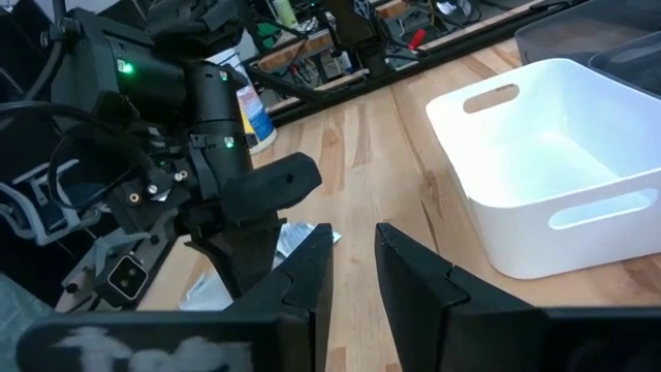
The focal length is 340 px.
Q: Say which is more distant from the camera: point 544,55 or point 260,332. Reply in plain English.
A: As for point 544,55 and point 260,332, the farther away is point 544,55.
Q: Does the camera see point 436,223 from a shorter distance than point 653,120? Write 1 for yes and 0 for no.
A: 0
Q: Let me know the depth of point 101,18. (in cm) Reply in plain English.
A: Relative to the camera, point 101,18 sits at a depth of 22cm.
Q: please estimate depth for point 403,92
(in cm) Reply in plain English.
A: Looking through the camera, point 403,92 is about 63cm away.
Q: How far into the scene is point 116,93, counting from the camera (cm)? Reply in plain English.
A: The camera sees point 116,93 at a depth of 20cm.
Q: Measure point 116,93 to point 436,223, straight line. (in cm) Reply in plain English.
A: The vector from point 116,93 to point 436,223 has a length of 28cm.
Q: Can you measure point 653,120 to point 101,18 (cm)? Reply in plain English.
A: From point 653,120 to point 101,18 it is 37cm.
Q: Checking: how far is point 544,55 from point 403,92 (cm)? Reply in plain English.
A: Point 544,55 and point 403,92 are 26cm apart.
